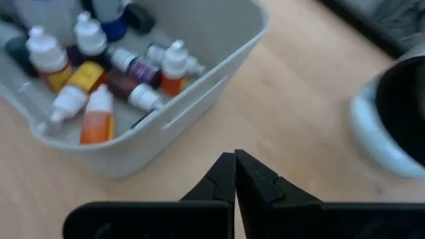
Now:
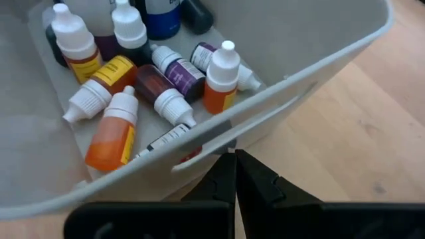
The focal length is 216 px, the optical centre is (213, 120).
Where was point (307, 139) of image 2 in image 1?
[221, 94]
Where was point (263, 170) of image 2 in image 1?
on the gripper
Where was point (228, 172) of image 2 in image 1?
on the gripper
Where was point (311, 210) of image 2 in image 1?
on the gripper
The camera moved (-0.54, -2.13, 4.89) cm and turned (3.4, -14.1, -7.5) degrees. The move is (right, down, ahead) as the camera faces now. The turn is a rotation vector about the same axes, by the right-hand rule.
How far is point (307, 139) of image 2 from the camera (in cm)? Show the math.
In image 1: (221, 94)
Lens distortion: small
Without the rotation = (221, 94) rotated by (-3.4, 14.1, 7.5) degrees = (278, 111)
Disparity in x = 278 - 307 = -29 px
Pixels from centre = 278 - 213 = 65 px
Depth = (focal length * move right - pixels from centre * move ahead) / disparity = (216 * (-0.54) - 65 * 4.89) / (-29) = (-116.64 - 317.85) / (-29) = -434.49 / (-29) = 15.0 cm
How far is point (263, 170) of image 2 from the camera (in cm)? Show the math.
In image 1: it moves with the camera, so can't triangulate
Depth by eye ≈ 8.0 cm
